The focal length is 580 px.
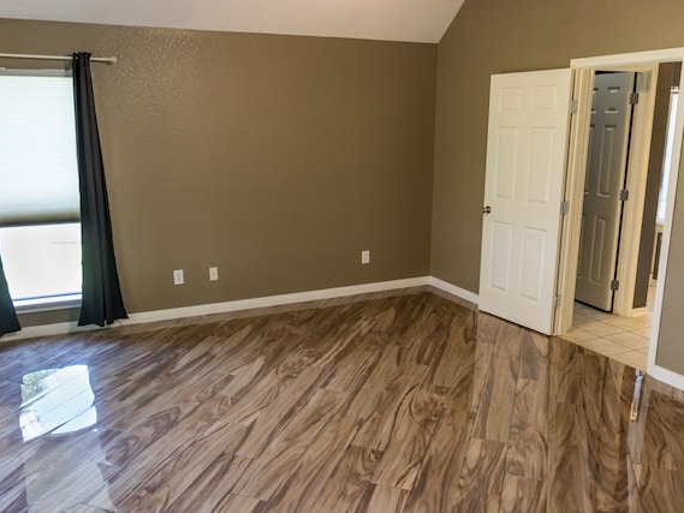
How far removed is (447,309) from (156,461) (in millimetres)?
2946

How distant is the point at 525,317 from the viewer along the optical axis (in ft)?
14.9

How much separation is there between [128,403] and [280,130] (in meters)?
2.50

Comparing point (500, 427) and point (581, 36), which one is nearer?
point (500, 427)

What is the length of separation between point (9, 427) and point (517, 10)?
434 cm

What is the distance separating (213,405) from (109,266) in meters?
1.61

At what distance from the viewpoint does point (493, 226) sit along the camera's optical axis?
4.75 meters

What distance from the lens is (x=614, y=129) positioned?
4.64 m

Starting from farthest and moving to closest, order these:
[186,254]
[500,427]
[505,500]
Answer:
[186,254]
[500,427]
[505,500]

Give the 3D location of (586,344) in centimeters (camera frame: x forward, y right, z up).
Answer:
(422, 176, -63)

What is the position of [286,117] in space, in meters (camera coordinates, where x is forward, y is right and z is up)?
(4.75, -0.46, 1.15)

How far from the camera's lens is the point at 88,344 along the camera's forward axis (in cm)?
416

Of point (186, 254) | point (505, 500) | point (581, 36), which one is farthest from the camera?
point (186, 254)

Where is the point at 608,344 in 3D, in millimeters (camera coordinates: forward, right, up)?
(4232, 1929, -635)

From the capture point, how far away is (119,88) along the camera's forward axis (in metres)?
4.17

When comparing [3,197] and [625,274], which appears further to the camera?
[625,274]

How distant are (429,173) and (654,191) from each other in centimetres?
186

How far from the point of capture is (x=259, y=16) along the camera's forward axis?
4.34 metres

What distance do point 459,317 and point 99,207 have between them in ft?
9.64

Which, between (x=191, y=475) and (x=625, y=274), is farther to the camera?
(x=625, y=274)

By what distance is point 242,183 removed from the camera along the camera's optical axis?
185 inches

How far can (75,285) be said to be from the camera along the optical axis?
172 inches

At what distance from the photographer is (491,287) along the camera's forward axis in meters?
4.83
